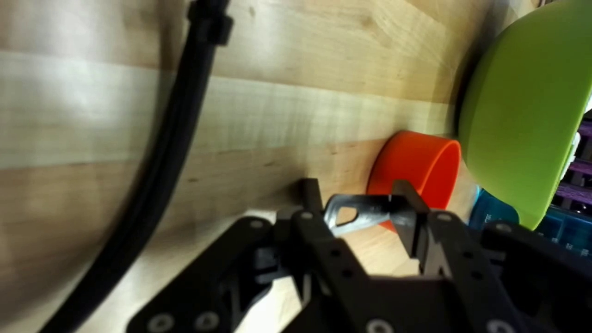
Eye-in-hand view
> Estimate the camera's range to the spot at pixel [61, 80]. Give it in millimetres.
It's roughly 83 millimetres from the lens.
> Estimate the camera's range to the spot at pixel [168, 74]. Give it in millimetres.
Looks like 99 millimetres.
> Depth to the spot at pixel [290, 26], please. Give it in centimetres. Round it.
The spot at pixel [290, 26] sits about 13 centimetres away.
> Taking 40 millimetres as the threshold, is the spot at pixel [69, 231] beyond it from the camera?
Yes
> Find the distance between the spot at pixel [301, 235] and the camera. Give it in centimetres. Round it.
11 centimetres from the camera.
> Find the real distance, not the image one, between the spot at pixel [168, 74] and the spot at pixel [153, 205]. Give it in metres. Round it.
I get 0.04 metres.
